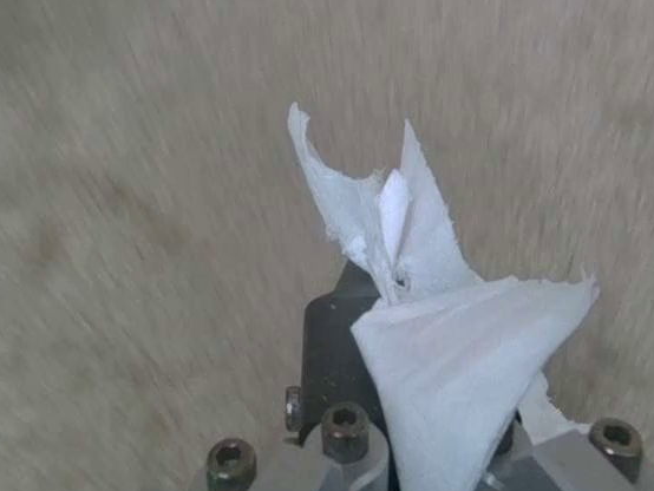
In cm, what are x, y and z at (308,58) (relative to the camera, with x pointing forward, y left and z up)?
(24.3, 0.8, 5.9)

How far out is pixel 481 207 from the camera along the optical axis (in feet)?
0.772

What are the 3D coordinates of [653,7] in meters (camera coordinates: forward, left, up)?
(0.249, -0.141, 0.077)

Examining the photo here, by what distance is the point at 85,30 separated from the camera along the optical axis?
9.53 inches

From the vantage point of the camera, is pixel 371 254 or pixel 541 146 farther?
pixel 541 146

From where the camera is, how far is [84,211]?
232 mm

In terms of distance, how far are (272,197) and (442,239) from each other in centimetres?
10.9

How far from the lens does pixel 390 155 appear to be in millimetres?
237

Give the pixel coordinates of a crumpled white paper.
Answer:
(436, 353)

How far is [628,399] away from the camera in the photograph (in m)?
0.229

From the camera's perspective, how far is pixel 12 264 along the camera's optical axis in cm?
22.9

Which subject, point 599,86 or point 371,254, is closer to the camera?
point 371,254

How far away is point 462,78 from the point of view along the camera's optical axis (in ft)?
0.802

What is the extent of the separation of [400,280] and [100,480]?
0.146 metres

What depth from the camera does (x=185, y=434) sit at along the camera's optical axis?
22.0 centimetres

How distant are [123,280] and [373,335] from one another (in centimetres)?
14.1

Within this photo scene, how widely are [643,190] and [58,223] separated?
0.793 ft

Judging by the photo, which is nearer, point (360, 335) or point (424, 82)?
point (360, 335)
